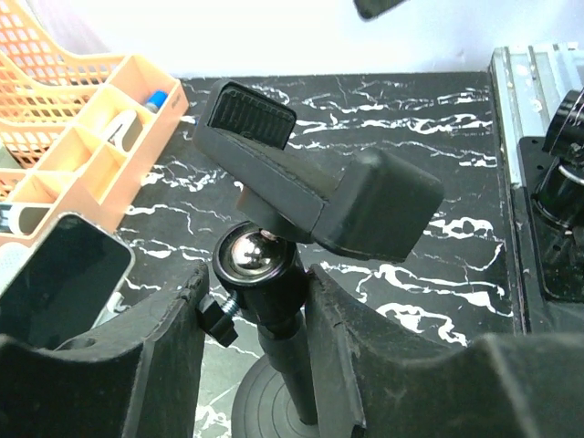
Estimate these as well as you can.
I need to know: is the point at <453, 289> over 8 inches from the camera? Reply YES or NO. YES
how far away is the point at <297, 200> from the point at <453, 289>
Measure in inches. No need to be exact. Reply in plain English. About 12 inches apart.
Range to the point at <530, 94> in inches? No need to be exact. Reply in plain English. Around 20 inches.
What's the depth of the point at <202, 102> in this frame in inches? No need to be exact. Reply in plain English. Around 24 inches.
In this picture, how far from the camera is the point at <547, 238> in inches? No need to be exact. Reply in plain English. It's 14 inches away.
